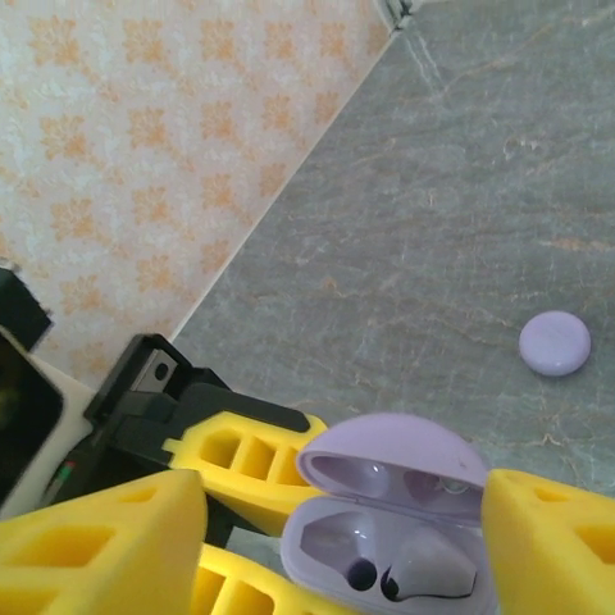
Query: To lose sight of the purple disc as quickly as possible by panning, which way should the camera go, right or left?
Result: left
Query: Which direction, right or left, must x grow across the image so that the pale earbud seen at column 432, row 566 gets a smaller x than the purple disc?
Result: right
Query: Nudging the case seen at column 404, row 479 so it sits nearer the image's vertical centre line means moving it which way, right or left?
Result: left
